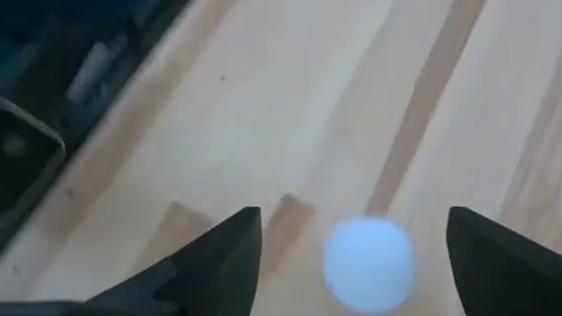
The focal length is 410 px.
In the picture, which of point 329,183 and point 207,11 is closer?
point 329,183

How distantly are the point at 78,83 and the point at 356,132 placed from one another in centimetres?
13.8

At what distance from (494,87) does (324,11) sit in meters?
0.095

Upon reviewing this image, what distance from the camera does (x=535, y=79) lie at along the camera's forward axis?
0.618 ft

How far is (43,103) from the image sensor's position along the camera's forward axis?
0.179 metres

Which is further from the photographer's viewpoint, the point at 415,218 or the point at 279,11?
the point at 279,11

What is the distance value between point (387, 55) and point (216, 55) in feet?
0.288

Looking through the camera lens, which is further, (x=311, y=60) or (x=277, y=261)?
(x=311, y=60)

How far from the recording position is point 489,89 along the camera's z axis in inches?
7.45

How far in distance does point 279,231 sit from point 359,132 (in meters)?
0.059

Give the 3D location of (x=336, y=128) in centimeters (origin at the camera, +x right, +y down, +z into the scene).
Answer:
(2.7, -1.4, 19.2)

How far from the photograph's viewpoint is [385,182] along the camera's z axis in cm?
18.0

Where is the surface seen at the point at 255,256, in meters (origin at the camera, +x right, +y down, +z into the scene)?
(-0.006, 0.024, 0.100)

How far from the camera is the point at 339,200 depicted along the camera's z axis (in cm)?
18.0

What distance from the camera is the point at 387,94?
0.194 meters

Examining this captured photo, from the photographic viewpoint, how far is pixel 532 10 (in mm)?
200

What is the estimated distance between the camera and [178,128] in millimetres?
202

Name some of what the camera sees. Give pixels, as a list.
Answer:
- white cap (370, 265)
